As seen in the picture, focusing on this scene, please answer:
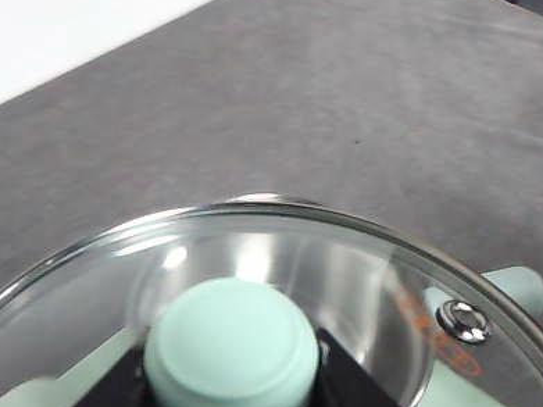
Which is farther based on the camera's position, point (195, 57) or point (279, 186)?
point (195, 57)

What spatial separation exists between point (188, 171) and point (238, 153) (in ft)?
0.18

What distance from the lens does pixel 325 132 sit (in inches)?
25.00

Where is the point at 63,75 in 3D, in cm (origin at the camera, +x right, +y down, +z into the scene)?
(-22.1, -13.6, 65.7)

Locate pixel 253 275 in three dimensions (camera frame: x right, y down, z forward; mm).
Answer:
(-5, 21, 179)

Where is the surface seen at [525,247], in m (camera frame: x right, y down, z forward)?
(0.216, 0.038, 0.556)

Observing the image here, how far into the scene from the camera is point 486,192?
59.8 centimetres

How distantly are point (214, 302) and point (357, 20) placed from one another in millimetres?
724

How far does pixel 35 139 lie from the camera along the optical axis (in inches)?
23.12

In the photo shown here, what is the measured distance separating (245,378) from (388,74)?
64.9cm

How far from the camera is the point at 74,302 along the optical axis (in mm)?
163

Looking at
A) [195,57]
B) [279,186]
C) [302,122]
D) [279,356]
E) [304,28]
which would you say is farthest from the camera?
[304,28]

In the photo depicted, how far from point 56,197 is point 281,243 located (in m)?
0.41

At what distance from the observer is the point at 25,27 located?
0.60 m

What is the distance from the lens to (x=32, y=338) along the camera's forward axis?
0.16 m

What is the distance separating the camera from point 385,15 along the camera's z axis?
31.29 inches

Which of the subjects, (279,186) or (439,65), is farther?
(439,65)

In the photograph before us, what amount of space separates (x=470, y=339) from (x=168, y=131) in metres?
0.49

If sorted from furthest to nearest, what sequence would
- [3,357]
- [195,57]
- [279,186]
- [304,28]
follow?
[304,28], [195,57], [279,186], [3,357]

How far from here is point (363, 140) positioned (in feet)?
2.07

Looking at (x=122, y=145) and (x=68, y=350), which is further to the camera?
(x=122, y=145)

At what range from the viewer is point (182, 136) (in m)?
0.61

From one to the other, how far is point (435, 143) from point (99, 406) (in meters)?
0.59
